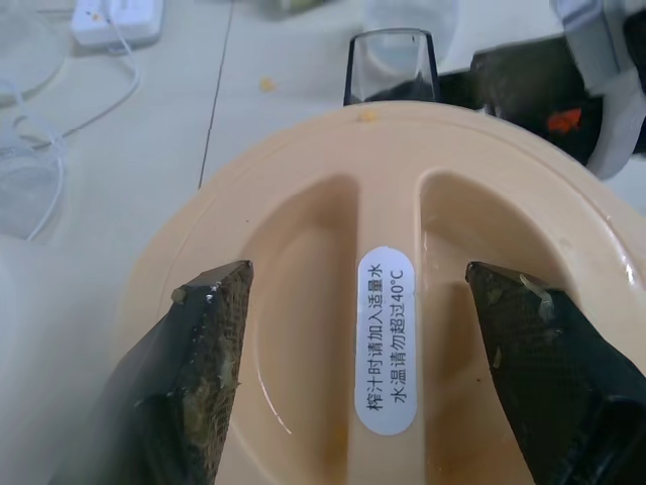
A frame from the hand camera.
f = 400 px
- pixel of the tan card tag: not in this picture
- cream lid position in the image: (x=405, y=302)
- white sticker position in the image: (x=386, y=341)
